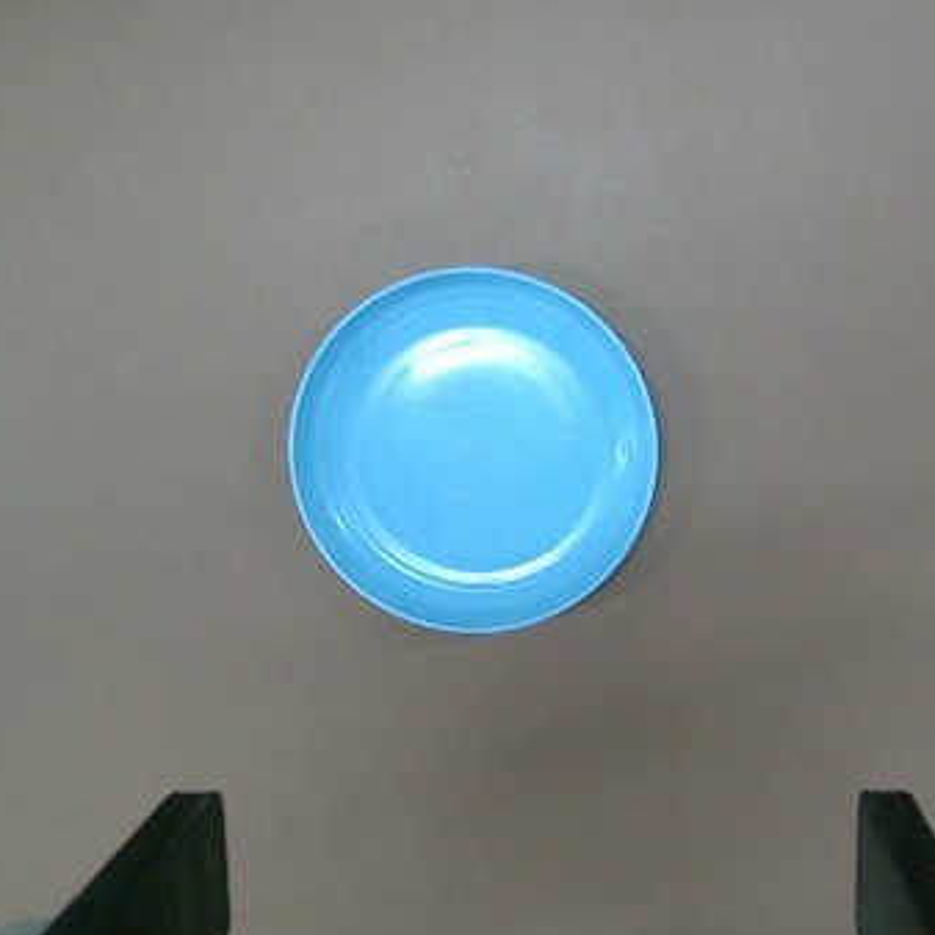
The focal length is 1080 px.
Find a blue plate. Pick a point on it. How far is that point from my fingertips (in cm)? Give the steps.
Where the fingertips would meet: pixel (544, 813), depth ≈ 16.4 cm
Blue plate: pixel (471, 424), depth ≈ 59.2 cm
Forward = object depth - fingertip depth = 59.2 - 16.4 = 42.8 cm
Right of the fingertips ≈ -6.7 cm
Down from the fingertips ≈ -5.3 cm
Straight-line distance = sqrt(forward^2 + right^2 + down^2) = sqrt(42.8^2 + (-6.7)^2 + (-5.3)^2) = 43.6 cm
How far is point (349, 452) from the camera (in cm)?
58.8
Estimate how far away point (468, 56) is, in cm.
58.4
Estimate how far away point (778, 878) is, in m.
0.62
